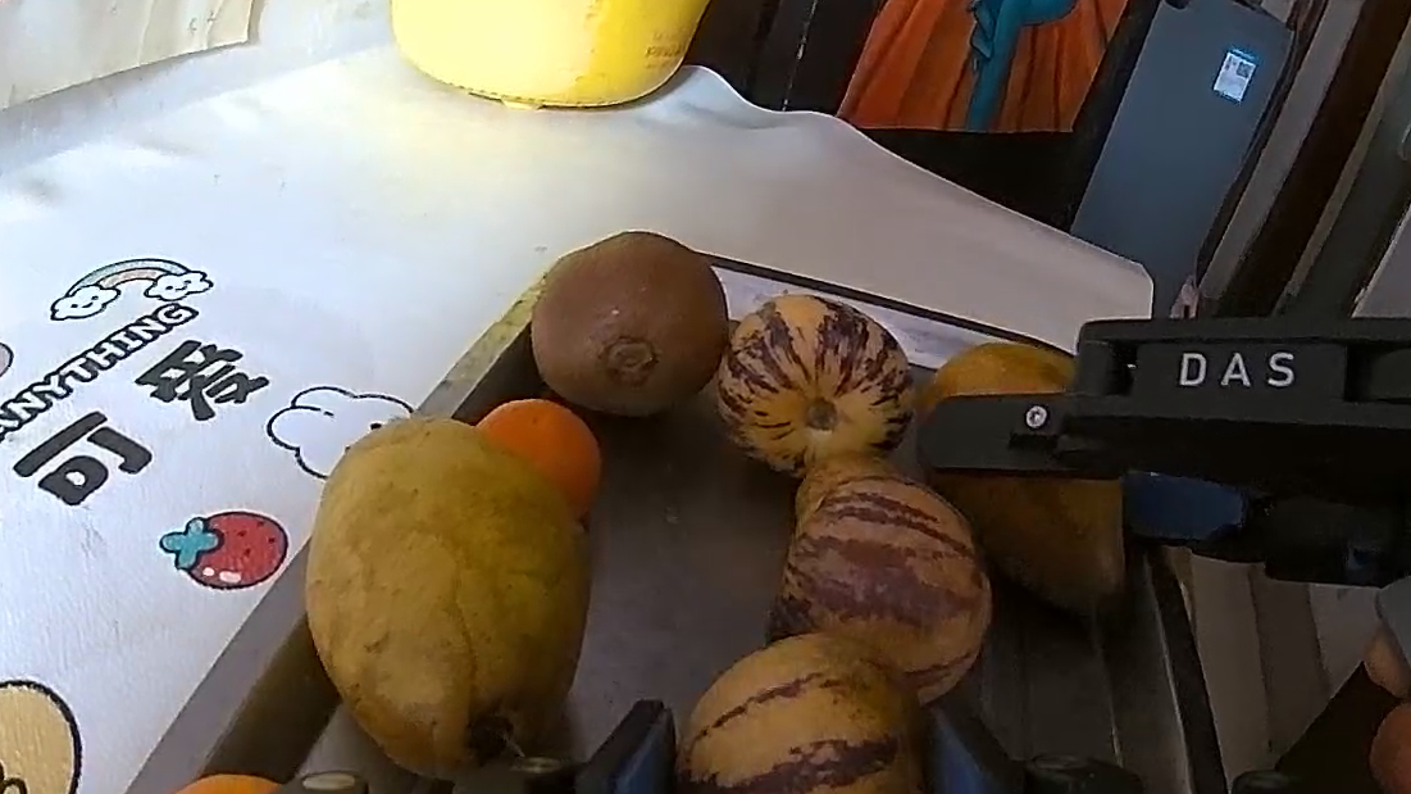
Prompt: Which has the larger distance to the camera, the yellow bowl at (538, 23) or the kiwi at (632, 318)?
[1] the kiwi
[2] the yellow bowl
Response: 2

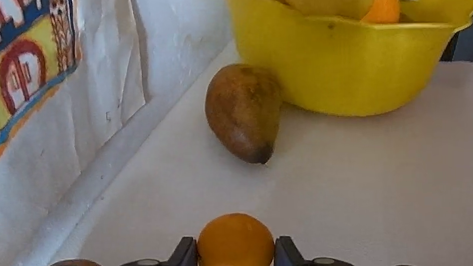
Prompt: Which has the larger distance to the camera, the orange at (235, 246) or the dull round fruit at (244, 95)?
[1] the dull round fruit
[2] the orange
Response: 1

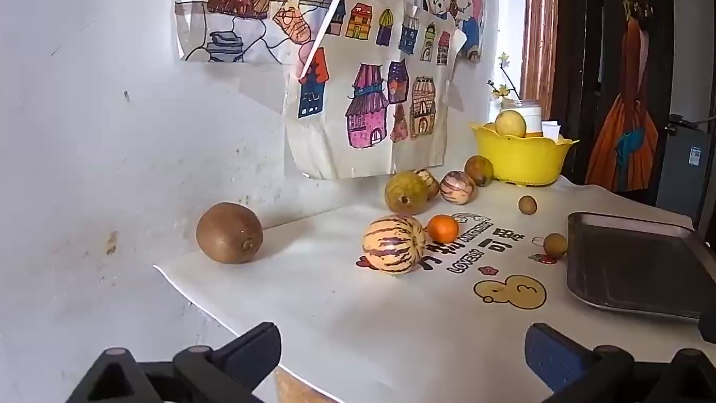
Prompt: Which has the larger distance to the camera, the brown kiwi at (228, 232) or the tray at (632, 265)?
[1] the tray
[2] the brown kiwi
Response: 1

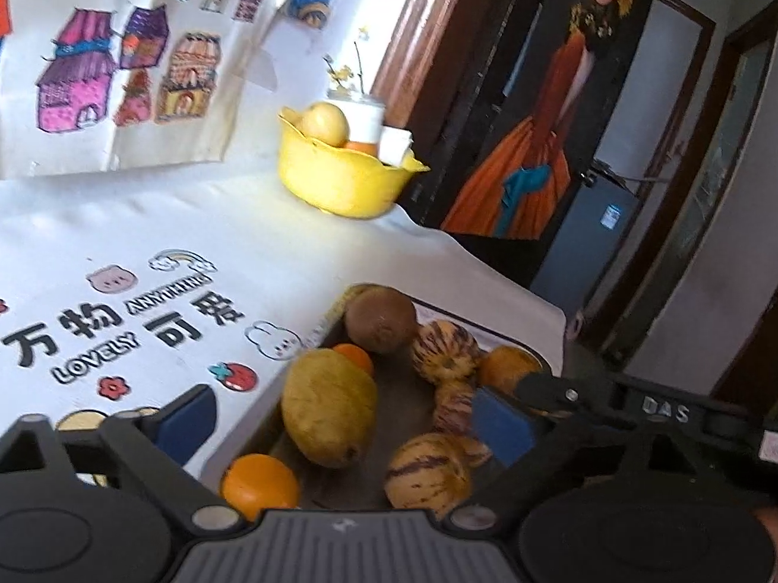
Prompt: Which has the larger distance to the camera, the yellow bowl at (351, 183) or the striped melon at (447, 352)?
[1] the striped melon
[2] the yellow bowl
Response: 2

